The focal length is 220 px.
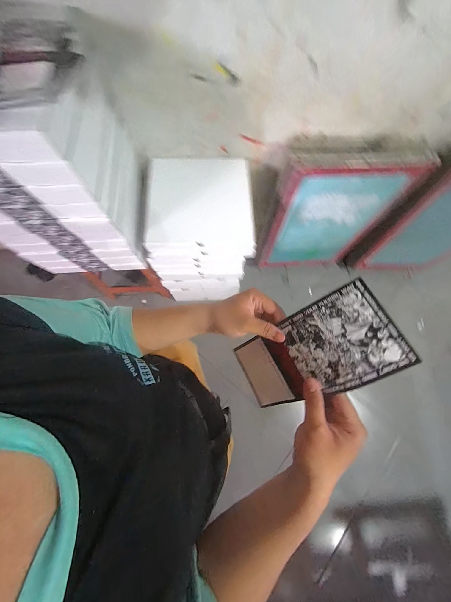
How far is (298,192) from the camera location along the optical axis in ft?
2.63

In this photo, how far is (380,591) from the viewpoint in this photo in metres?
1.01

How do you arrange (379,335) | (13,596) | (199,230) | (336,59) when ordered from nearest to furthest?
(13,596)
(379,335)
(336,59)
(199,230)

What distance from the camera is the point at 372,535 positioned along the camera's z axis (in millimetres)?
1136

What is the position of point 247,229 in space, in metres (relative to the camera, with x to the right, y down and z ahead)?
(0.105, -0.342, 1.050)

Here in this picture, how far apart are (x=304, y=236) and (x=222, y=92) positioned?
64.4cm

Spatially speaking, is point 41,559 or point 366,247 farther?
point 366,247

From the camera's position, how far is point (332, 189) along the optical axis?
798mm

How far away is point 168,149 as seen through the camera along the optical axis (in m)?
0.76

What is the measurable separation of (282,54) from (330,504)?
2.02 m

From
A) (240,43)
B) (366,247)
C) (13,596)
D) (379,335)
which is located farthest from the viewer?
(366,247)

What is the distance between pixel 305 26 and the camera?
512mm

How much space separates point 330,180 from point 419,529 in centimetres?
164.6

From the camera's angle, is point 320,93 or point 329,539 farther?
point 329,539

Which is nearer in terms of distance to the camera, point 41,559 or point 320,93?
point 41,559

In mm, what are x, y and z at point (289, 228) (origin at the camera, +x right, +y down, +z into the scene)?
(288, -329, 990)

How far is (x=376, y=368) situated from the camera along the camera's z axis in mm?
221

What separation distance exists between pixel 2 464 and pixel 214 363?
3.696 ft

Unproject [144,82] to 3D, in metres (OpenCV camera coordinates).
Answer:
(-0.222, -0.600, 0.600)

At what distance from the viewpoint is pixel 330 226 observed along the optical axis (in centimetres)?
100.3

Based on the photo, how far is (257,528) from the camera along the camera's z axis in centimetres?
24.3

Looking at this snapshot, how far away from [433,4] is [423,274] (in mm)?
1239

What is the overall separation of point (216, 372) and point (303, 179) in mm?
997
